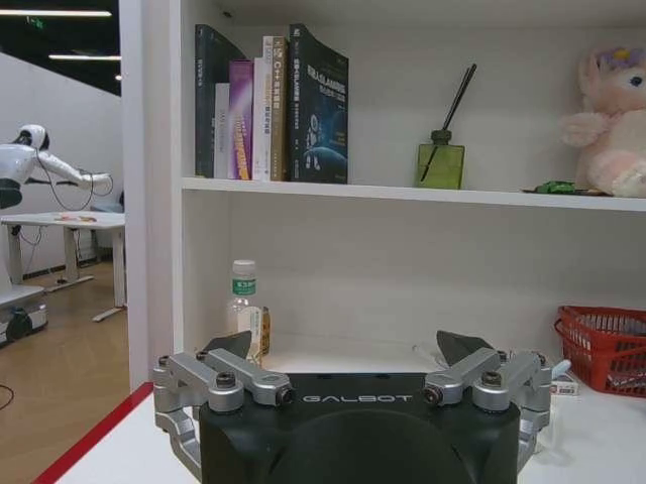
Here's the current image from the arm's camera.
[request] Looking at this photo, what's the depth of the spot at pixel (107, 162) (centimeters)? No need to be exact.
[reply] roughly 490 centimeters
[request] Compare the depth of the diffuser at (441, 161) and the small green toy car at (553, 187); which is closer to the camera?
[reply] the small green toy car
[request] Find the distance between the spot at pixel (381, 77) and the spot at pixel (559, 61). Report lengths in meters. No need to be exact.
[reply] roughly 0.34 meters
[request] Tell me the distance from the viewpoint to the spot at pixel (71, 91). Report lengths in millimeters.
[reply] roughly 4331 millimeters
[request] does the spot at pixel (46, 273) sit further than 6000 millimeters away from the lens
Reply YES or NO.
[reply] NO
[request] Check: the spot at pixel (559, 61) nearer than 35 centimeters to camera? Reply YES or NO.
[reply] NO
